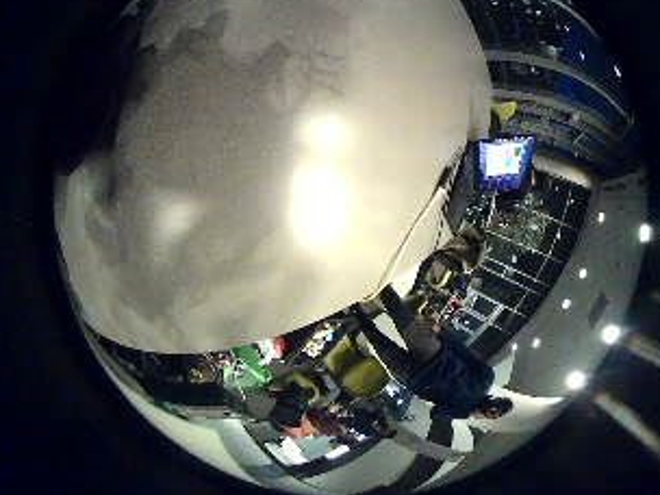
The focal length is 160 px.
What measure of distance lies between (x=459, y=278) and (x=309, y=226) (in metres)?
5.721

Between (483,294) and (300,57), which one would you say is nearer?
(300,57)

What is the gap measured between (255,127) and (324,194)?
0.085 metres

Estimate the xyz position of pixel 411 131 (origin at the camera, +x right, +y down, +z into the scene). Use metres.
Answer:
(0.114, -0.158, 0.172)

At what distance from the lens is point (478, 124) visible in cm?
34.7

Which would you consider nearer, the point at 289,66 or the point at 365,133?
the point at 289,66

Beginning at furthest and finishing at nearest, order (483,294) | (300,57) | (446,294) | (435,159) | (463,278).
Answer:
1. (483,294)
2. (463,278)
3. (446,294)
4. (435,159)
5. (300,57)

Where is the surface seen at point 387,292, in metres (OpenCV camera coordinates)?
(0.404, 0.337, 1.157)

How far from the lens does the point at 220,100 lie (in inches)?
2.63

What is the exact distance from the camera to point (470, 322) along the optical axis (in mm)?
4496

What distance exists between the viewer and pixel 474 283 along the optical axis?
16.023 ft

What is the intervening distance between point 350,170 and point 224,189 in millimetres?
118

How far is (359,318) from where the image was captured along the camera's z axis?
1.385 metres

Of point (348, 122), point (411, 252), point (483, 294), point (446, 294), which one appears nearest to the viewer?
point (348, 122)

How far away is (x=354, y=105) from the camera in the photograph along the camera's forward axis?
0.377 feet

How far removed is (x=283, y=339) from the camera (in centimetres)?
117.7

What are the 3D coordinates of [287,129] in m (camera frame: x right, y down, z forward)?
(-0.035, -0.087, 0.102)

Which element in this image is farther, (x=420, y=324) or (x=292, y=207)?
(x=420, y=324)

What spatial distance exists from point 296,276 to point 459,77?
54.5cm

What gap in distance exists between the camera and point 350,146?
0.138 m

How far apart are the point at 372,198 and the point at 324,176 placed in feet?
0.256

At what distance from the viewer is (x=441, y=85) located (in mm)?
155

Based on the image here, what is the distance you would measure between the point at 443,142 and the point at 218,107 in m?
0.376
